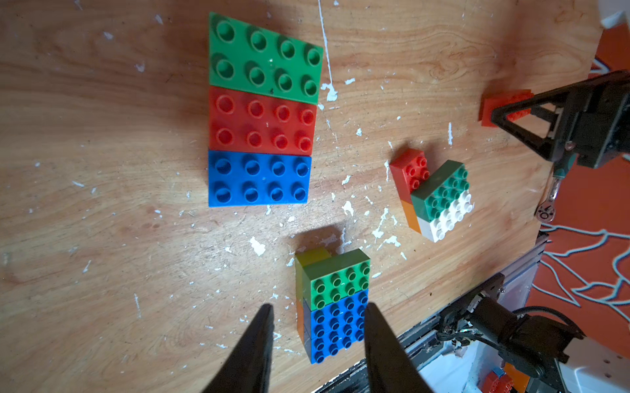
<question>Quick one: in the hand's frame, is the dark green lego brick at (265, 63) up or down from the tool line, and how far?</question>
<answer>Up by 9.2 centimeters.</answer>
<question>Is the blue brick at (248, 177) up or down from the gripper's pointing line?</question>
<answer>Up.</answer>
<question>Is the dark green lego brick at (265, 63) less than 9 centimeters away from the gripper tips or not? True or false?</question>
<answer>False.</answer>
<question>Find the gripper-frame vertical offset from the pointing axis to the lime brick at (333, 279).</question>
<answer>Down by 6.4 centimeters.</answer>
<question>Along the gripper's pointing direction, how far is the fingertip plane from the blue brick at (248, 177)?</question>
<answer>6.3 centimeters.</answer>
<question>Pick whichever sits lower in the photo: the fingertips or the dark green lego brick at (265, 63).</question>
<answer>The fingertips.</answer>
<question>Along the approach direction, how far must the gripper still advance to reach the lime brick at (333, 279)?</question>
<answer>7.7 centimeters.</answer>
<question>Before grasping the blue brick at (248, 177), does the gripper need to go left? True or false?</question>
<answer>True.</answer>
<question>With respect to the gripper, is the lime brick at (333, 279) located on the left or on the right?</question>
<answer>Right.</answer>
